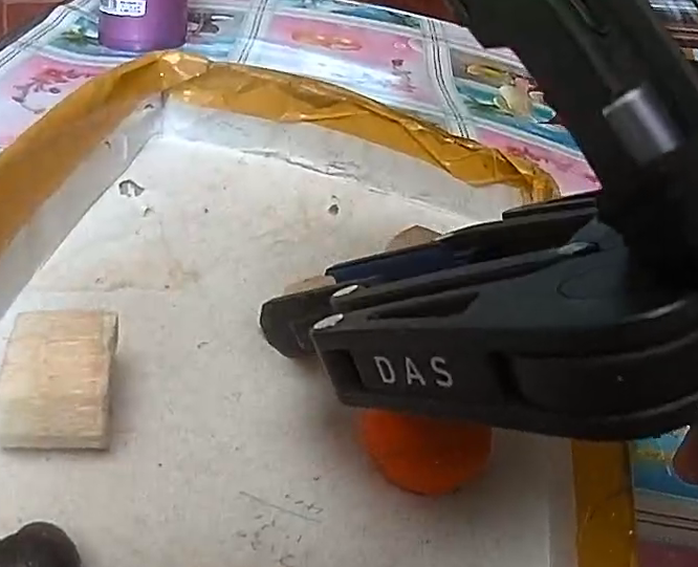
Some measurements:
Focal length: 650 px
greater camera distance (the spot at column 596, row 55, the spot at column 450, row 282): The spot at column 450, row 282
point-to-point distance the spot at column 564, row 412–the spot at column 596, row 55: 0.055 m
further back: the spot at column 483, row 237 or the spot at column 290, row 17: The spot at column 290, row 17
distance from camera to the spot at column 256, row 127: 0.287 m
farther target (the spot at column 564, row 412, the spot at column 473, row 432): The spot at column 473, row 432
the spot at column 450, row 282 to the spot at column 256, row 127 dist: 0.178 m
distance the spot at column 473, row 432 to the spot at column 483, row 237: 0.064 m
